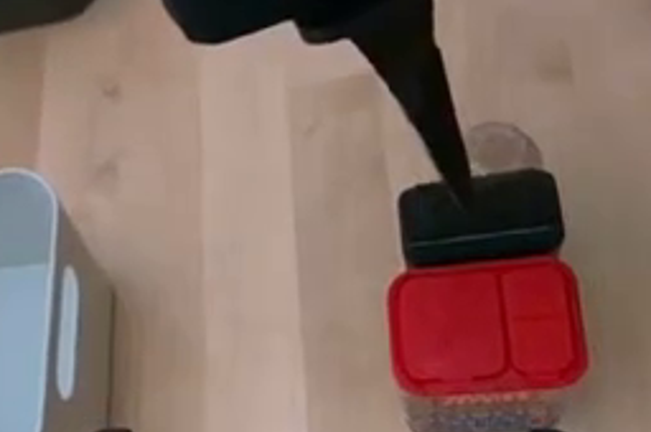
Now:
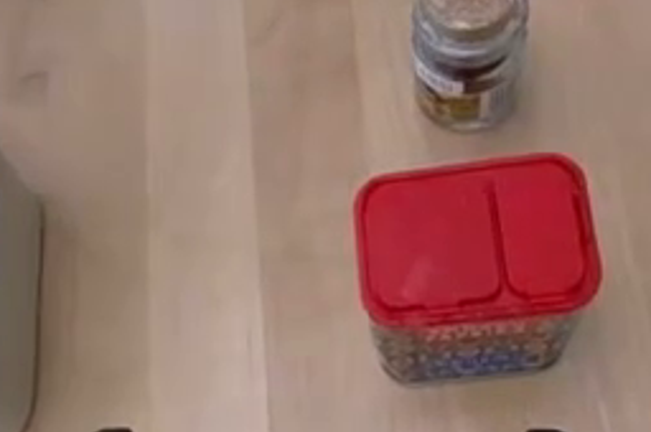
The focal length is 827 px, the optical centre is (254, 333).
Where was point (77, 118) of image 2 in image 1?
[143, 206]
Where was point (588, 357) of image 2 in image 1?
[584, 421]
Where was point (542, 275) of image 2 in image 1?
[541, 357]
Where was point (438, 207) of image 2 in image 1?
[455, 301]
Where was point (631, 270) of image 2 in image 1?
[621, 347]
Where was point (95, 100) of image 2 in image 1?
[159, 191]
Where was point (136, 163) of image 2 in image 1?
[194, 247]
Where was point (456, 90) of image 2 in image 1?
hidden
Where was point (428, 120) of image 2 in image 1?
hidden
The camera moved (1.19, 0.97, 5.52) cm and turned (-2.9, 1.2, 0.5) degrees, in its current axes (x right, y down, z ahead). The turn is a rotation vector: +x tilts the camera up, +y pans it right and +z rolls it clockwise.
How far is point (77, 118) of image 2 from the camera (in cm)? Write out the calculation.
Same point in image 1: (143, 206)
Lens distortion: small
Without the rotation = (143, 206) rotated by (2.9, -1.2, -0.5) degrees = (123, 163)
Parallax in x = 123 - 77 = 46 px
Pixels from centre = 123 - 254 = -131 px
Depth = (focal length * move right - pixels from centre * move ahead) / parallax = (827 * 1.19 - (-131) * 5.52) / 46 = (984.13 - (-723.12)) / 46 = 1707.25 / 46 = 37.1 cm
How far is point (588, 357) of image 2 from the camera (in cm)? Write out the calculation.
Same point in image 1: (584, 421)
Lens distortion: small
Without the rotation = (584, 421) rotated by (2.9, -1.2, -0.5) degrees = (563, 376)
Parallax in x = 563 - 588 = -25 px
Pixels from centre = 563 - 254 = 309 px
Depth = (focal length * move right - pixels from centre * move ahead) / parallax = (827 * 1.19 - 309 * 5.52) / (-25) = (984.13 - 1705.68) / (-25) = -721.55 / (-25) = 28.9 cm
